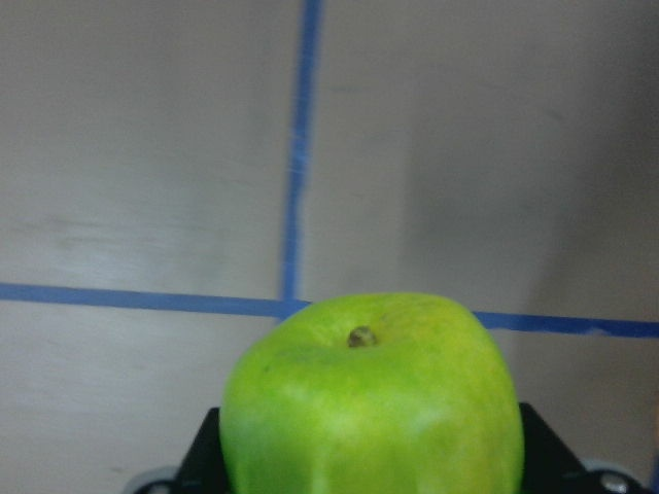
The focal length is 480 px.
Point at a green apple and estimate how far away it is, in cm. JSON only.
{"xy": [376, 393], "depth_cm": 13.3}
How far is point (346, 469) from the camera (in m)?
0.125
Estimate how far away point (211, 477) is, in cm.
12.0
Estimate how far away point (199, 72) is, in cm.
24.0
